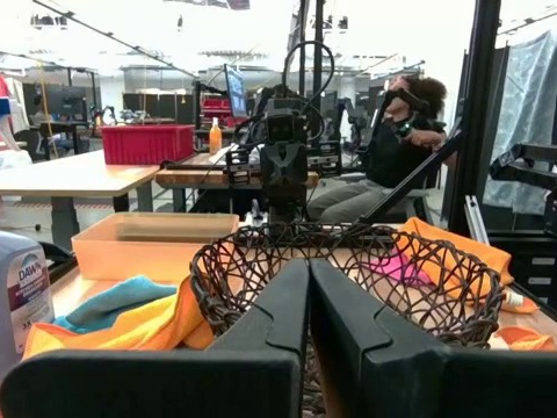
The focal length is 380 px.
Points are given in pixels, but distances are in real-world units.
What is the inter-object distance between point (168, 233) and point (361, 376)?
747 millimetres

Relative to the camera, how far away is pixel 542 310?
50.9cm

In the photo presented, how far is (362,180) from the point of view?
2.43 metres

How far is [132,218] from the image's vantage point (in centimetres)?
77.0

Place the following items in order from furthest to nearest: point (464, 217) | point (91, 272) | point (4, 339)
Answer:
point (464, 217)
point (91, 272)
point (4, 339)

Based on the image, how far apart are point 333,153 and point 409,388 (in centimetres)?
67.0

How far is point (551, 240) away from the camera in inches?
29.91

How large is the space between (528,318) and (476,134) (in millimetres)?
368

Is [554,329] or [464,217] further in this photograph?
[464,217]

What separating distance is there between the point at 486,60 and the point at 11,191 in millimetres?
1563

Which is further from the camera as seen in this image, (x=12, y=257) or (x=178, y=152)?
(x=178, y=152)

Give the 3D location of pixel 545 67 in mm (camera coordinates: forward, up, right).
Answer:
(2576, 971, 1841)

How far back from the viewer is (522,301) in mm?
522

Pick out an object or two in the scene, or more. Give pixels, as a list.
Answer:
- person (403, 132)

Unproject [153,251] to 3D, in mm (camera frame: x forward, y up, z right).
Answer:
(634, -72, -211)

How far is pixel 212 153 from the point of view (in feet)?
8.00

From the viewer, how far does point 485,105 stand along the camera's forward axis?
71.1 centimetres

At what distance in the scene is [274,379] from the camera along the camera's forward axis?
0.03 meters
